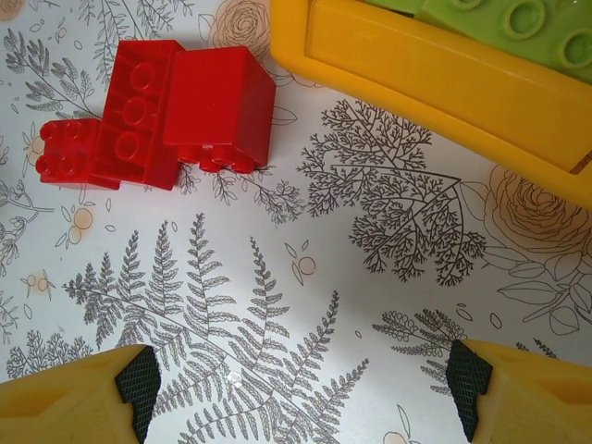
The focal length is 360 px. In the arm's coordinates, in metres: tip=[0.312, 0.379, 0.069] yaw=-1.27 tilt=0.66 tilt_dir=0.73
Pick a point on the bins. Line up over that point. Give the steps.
Bins: at (444, 88)
Going straight down, the gripper lands at: (343, 331)
Error right in the picture ≈ 0.041 m
Error up in the picture ≈ 0.073 m
Picture right, in the arm's axes = (cos(yaw), sin(yaw)) = (cos(-1.27), sin(-1.27)) = (0.296, -0.955)
Picture up, in the arm's axes = (-sin(yaw), cos(yaw)) = (0.955, 0.296)
Move = error right × picture right + error up × picture up = 0.041 × (0.296, -0.955) + 0.073 × (0.955, 0.296) = (0.082, -0.018) m
New position = tip + move = (0.312, 0.379) + (0.082, -0.018) = (0.394, 0.361) m
Distance to move = √(0.082² + (-0.018)²) = 0.084 m
Lined up already (within 0.02 m)? 0.084 ≥ 0.02, so no
